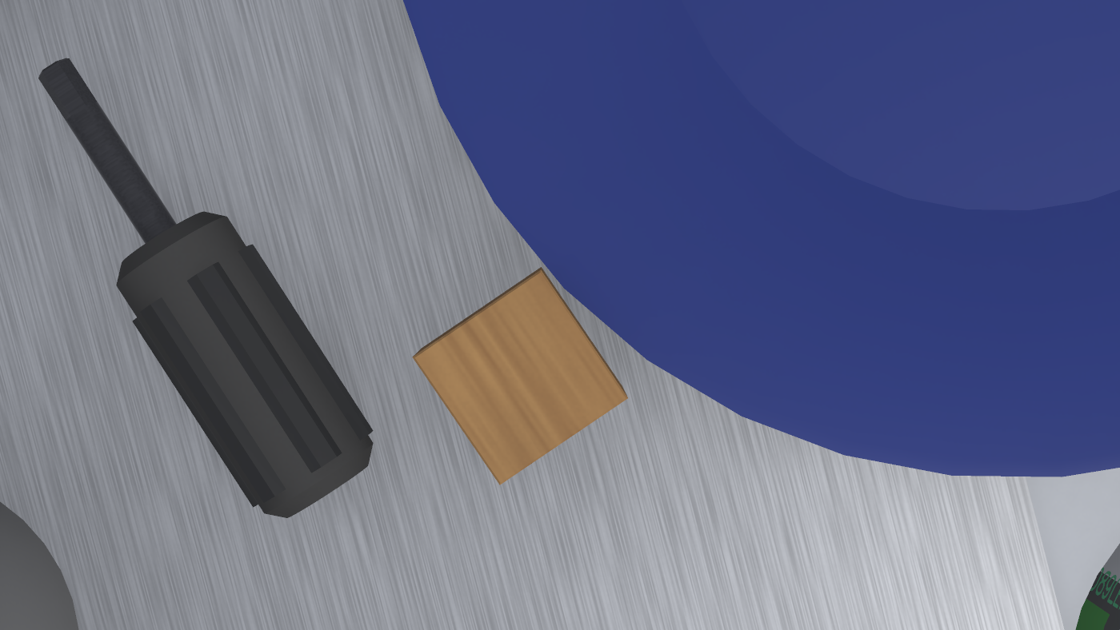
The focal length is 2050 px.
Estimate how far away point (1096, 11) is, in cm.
39.1
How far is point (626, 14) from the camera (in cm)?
38.7
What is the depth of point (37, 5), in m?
0.39
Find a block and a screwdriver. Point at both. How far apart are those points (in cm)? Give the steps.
Block: at (520, 376), depth ≈ 36.9 cm
Screwdriver: at (224, 332), depth ≈ 37.1 cm
Gap across the image ≈ 5.4 cm
Depth gap = 37.1 - 36.9 = 0.2 cm
Distance = √(gap across the image² + depth gap²) = √(5.4² + 0.2²) = 5.4 cm
